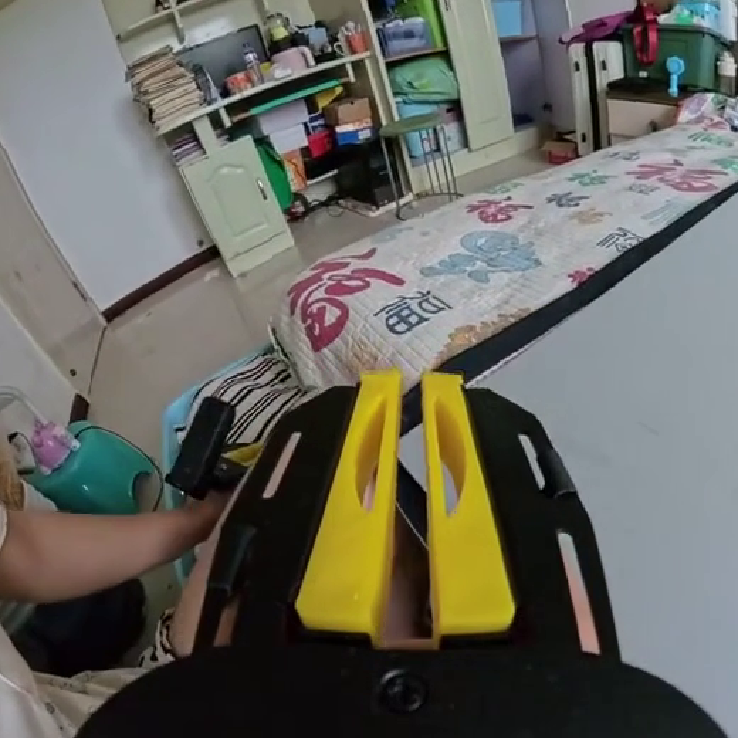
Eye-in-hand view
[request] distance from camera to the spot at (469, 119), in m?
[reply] 2.616 meters
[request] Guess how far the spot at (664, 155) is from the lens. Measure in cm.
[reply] 76.2 centimeters
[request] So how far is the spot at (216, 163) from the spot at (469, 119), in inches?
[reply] 71.8 inches
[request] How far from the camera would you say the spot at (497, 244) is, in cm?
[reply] 55.5 centimeters
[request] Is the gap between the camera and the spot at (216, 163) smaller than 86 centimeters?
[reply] No
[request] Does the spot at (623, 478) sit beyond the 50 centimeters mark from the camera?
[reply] No
